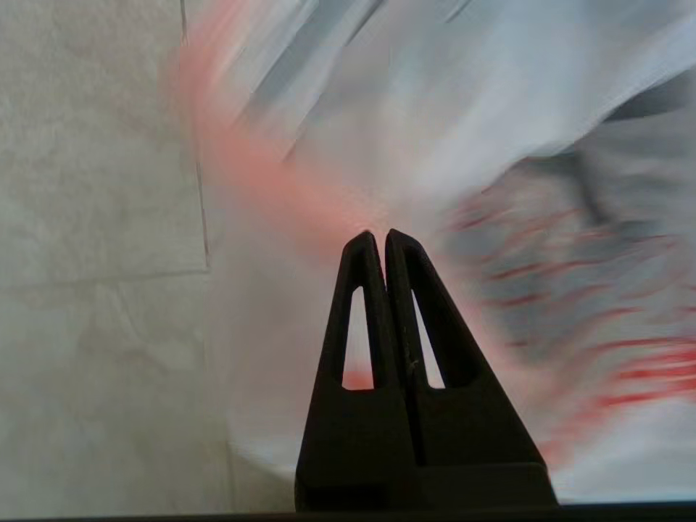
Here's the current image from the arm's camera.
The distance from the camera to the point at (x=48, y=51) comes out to 15.9 inches.
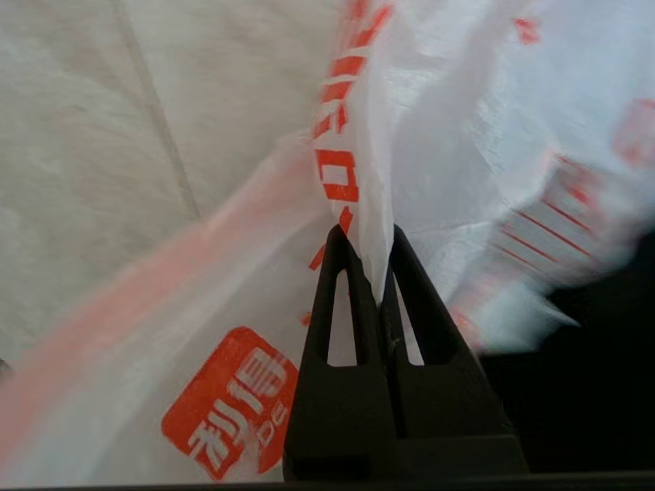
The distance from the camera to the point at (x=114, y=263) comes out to 15.4 inches.
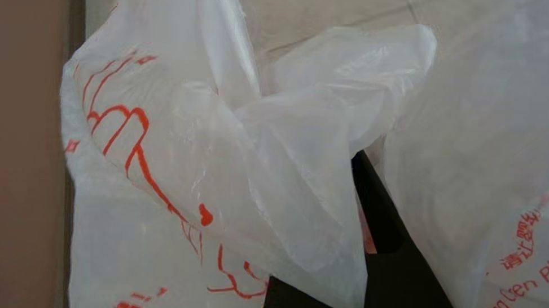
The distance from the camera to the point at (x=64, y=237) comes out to 22.7 inches.
